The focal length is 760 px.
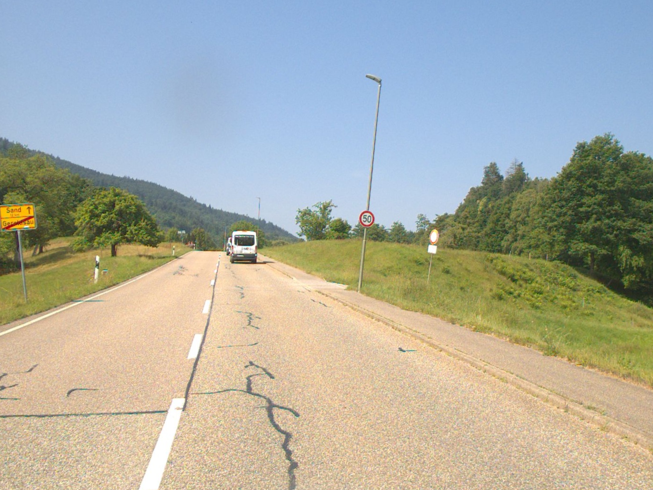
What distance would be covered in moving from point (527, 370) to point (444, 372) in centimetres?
103

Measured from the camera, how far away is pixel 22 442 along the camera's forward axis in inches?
242

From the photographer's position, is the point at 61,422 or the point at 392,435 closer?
the point at 392,435

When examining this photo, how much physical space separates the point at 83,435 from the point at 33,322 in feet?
32.5

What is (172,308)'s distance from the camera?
61.9 ft

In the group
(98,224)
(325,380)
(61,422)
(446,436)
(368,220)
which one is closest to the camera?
(446,436)

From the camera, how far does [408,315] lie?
17593mm

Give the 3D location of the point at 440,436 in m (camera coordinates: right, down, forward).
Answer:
(0.94, 1.51, 6.27)

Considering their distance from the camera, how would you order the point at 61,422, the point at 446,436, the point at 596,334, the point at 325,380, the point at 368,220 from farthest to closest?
the point at 596,334 → the point at 368,220 → the point at 325,380 → the point at 61,422 → the point at 446,436

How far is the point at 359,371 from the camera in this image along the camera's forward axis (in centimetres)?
964

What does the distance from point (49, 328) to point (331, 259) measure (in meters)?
40.6

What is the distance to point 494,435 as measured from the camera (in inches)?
249

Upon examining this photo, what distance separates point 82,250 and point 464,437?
6645 cm

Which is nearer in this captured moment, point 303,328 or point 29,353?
point 29,353

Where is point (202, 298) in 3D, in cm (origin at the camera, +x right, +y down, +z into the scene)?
(-365, 151, 2236)

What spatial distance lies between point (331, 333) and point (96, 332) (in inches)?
169

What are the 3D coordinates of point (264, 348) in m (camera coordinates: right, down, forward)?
(-0.96, 1.53, 11.82)

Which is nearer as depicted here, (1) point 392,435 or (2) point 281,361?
(1) point 392,435

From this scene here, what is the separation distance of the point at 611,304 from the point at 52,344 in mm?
74746

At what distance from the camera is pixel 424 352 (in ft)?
37.7

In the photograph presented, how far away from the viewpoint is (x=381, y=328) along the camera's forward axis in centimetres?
1501

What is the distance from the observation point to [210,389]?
8.41 metres

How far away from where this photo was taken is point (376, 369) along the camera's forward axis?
32.3 feet
